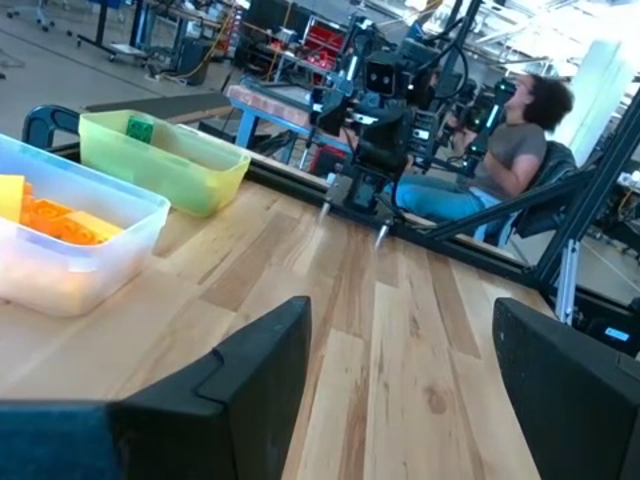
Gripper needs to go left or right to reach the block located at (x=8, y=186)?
left

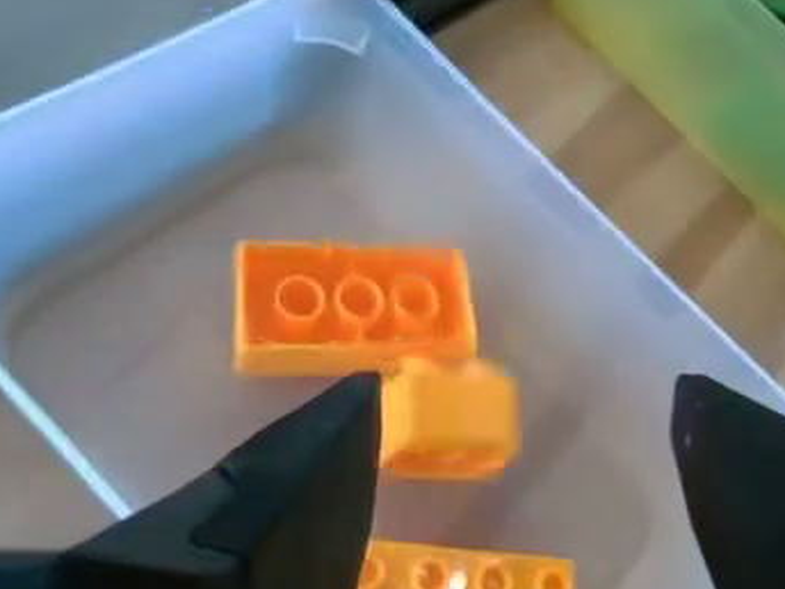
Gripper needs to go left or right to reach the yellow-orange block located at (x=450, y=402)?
left

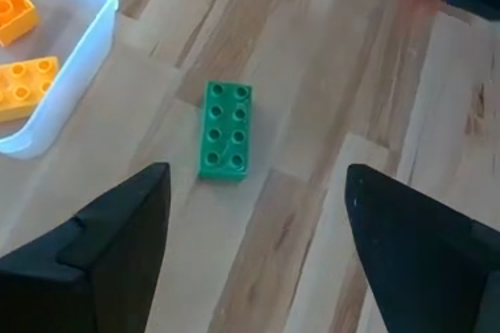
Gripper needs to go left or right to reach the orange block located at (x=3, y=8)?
left

